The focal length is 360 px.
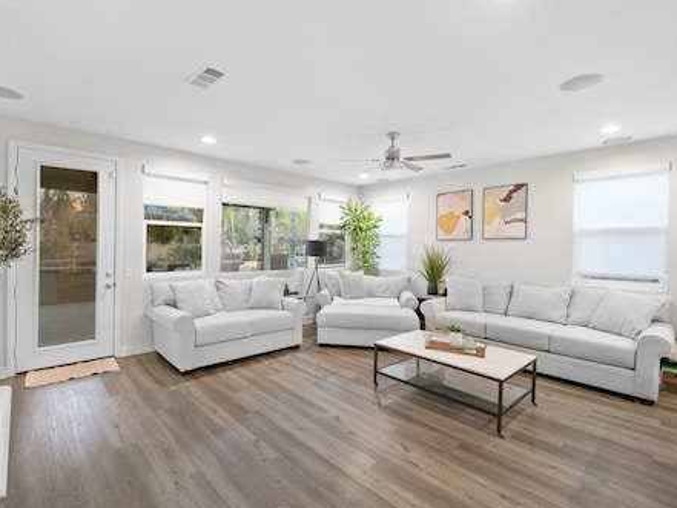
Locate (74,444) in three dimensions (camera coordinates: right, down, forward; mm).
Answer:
(-1764, 1264, 2250)

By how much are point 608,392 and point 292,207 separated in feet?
14.9

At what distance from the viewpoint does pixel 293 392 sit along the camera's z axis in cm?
322

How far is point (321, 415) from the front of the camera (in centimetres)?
282

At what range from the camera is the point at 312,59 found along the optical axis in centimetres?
231

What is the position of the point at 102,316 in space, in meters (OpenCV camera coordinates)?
(-2.70, 0.72, 3.86)

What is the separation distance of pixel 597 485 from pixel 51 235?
494 centimetres

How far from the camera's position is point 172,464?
2.12 m

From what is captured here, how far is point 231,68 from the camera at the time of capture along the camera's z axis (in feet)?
7.88

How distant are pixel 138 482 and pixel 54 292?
267cm

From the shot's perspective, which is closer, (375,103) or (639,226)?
(375,103)

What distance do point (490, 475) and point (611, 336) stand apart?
7.68 feet

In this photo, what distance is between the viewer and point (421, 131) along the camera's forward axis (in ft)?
12.3

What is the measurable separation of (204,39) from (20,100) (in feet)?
6.93

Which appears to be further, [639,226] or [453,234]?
[453,234]

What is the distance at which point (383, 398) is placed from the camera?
3165mm

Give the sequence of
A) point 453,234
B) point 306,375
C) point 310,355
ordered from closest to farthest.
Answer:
1. point 306,375
2. point 310,355
3. point 453,234

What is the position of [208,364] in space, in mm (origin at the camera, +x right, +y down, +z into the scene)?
(-1411, 1177, 3707)

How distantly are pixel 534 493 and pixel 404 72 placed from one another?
8.84 feet

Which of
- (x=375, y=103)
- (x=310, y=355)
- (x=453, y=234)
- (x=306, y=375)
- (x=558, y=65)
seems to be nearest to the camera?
(x=558, y=65)

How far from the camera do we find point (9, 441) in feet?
7.33

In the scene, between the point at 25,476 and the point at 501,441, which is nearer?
the point at 25,476

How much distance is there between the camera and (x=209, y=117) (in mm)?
3313
